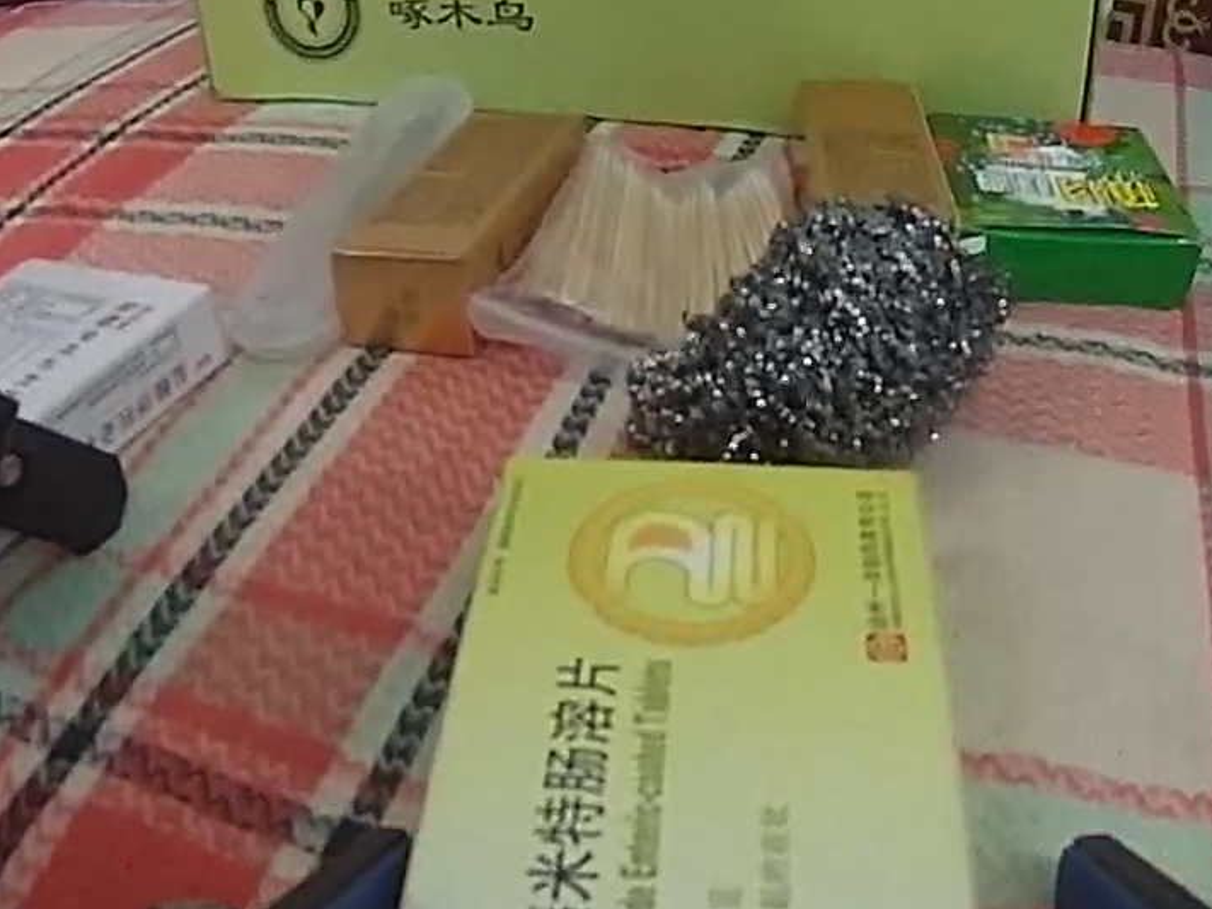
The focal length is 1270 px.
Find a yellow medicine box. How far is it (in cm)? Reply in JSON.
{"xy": [701, 802], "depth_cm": 15.1}
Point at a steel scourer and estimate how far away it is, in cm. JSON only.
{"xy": [820, 340], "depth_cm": 21.7}
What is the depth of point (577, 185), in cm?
28.7
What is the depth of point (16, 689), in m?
0.18
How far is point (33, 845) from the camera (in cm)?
16.2
